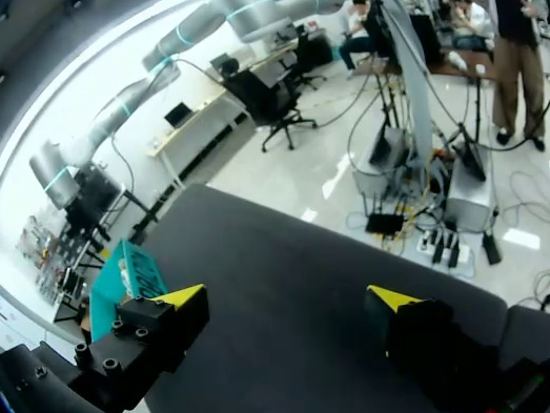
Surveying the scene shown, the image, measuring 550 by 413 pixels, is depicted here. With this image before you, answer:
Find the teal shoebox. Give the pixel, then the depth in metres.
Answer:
(124, 277), 0.578 metres

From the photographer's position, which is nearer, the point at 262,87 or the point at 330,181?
the point at 330,181

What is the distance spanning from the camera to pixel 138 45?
6.794 feet

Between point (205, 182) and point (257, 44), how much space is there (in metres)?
2.768

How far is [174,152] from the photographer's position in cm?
304.3

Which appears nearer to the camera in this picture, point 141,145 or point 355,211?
point 355,211

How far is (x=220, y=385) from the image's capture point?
0.342 meters

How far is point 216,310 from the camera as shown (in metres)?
0.477

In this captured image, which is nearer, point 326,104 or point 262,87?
point 262,87

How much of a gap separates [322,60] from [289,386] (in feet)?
16.089

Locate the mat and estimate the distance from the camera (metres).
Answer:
(299, 263), 0.455 metres

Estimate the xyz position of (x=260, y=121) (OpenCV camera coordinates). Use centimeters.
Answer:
(-15.9, -88.0, 218.2)

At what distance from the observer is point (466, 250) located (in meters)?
0.721

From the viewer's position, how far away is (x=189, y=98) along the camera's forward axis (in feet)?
9.402

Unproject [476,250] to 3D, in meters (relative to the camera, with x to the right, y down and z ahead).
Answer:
(0.940, 0.213, 0.703)

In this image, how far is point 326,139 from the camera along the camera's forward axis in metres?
2.049

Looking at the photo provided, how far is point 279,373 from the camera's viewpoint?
0.317 meters

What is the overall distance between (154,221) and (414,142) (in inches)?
126.20

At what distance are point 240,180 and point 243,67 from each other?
2.153 m
